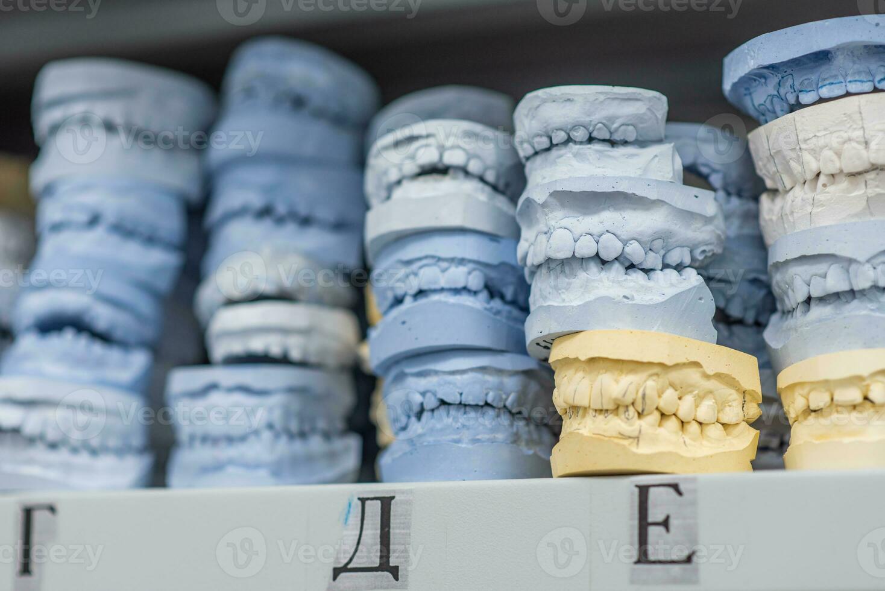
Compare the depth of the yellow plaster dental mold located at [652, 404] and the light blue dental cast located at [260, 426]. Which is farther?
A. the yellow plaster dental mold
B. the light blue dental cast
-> B
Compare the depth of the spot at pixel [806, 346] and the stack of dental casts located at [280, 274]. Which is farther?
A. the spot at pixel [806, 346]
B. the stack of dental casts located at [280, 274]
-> B
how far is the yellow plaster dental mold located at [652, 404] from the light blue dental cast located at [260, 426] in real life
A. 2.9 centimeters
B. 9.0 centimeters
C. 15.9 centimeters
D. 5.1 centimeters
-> C
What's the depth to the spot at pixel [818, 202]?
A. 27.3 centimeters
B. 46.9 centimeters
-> B
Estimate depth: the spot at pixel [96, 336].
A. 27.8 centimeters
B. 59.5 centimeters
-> B
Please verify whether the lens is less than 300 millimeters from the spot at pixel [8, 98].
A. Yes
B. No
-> B
